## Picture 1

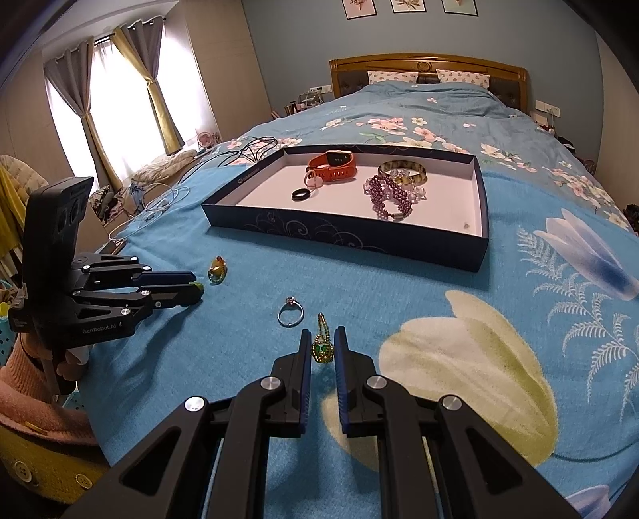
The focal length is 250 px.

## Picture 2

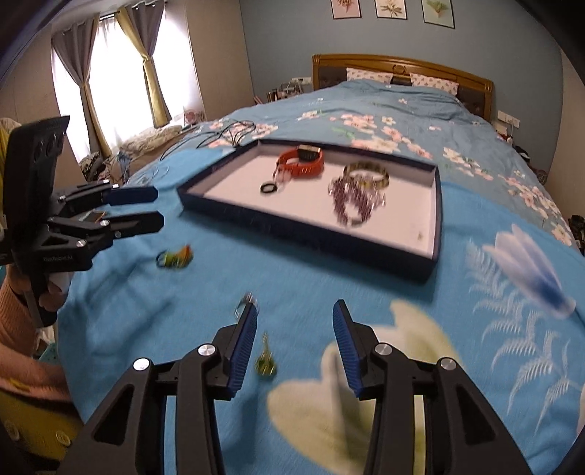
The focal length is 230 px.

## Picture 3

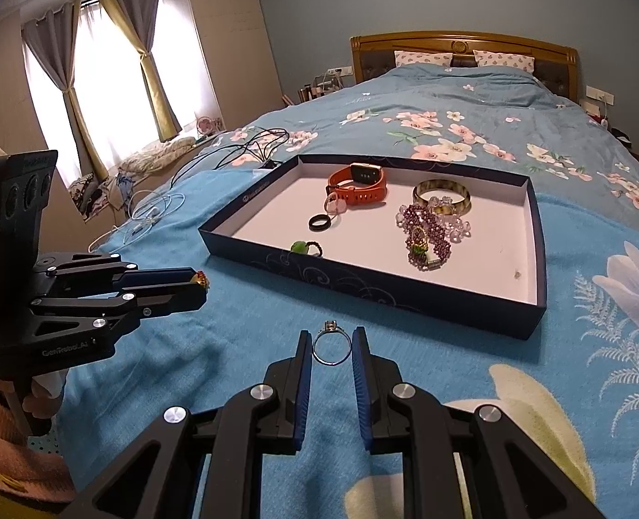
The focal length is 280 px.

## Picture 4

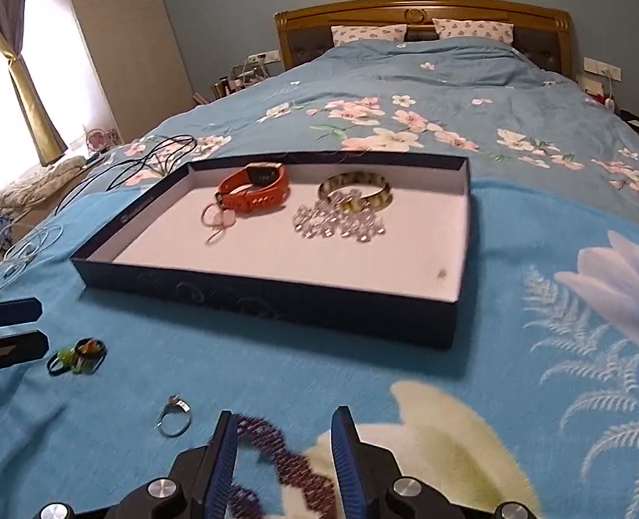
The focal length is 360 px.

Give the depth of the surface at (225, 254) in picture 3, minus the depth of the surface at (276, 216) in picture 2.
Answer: 0.074 m
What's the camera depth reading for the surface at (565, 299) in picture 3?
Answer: about 0.148 m
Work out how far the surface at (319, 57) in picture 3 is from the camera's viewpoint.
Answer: about 2.162 m
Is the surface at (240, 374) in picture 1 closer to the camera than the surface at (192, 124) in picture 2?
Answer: yes
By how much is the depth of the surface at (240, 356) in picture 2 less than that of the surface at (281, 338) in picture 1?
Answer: 0.069 m
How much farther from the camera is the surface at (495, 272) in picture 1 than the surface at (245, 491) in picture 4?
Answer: 0.030 m
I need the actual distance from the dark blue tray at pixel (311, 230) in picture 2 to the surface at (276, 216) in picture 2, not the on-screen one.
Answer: about 0.033 m
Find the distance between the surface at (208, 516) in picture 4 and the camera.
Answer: about 0.062 m
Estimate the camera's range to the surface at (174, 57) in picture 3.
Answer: about 1.834 m
